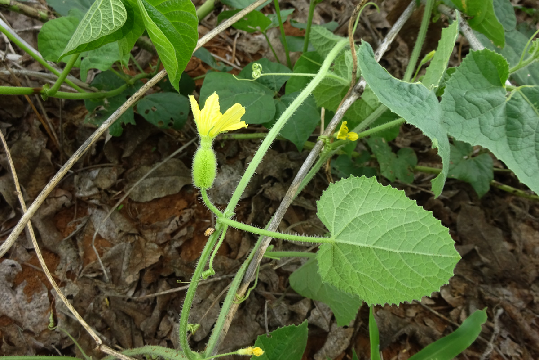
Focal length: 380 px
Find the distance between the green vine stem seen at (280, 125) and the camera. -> 17.0cm
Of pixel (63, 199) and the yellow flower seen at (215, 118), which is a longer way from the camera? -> Pixel (63, 199)
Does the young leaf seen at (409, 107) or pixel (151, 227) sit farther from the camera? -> Pixel (151, 227)
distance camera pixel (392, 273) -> 15.5cm
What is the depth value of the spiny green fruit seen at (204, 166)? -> 14.9cm
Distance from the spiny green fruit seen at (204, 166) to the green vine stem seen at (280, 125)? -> 4.2cm
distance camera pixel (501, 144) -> 17.1cm
